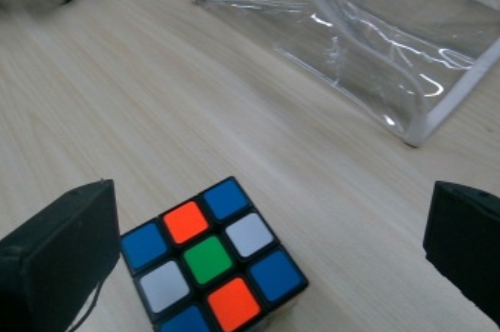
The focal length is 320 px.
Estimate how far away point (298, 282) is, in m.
0.12
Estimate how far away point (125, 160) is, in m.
0.22
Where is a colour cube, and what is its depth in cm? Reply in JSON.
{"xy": [218, 277], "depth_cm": 11.9}
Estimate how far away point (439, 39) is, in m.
0.27
